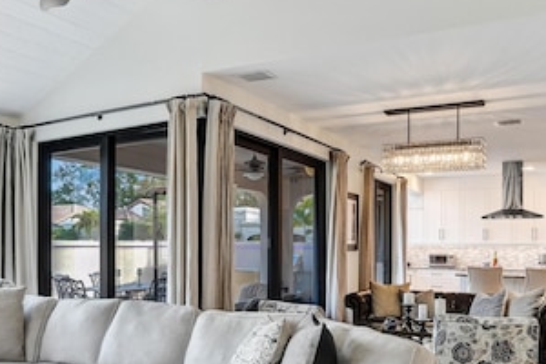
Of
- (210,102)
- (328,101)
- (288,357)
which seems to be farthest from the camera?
(328,101)

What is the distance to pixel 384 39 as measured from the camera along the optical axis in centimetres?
399

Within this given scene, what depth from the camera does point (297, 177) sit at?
6.35 m

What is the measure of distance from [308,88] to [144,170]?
1.59 metres

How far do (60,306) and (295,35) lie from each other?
2.54 meters

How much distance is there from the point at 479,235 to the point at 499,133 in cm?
416

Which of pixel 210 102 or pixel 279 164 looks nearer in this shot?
pixel 210 102

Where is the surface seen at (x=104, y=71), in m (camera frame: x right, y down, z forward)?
(-1.52, -0.98, 5.16)

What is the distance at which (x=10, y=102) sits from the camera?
214 inches

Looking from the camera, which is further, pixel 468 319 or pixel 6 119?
pixel 6 119

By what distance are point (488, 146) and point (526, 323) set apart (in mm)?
4580

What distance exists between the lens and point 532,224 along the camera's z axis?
33.9ft

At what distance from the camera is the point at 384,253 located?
909 cm

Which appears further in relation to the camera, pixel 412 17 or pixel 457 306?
pixel 457 306

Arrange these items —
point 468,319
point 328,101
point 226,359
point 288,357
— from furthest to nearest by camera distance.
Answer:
point 328,101
point 468,319
point 226,359
point 288,357

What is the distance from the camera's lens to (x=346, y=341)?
8.70ft

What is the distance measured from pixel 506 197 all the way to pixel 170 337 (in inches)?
307

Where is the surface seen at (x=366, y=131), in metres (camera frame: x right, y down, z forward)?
(1.06, -0.56, 7.04)

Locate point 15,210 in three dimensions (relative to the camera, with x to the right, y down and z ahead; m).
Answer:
(-2.52, 0.27, 5.37)

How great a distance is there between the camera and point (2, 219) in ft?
17.5

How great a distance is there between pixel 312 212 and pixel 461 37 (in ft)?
10.0

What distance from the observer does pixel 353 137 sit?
7354mm

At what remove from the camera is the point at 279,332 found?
262 centimetres
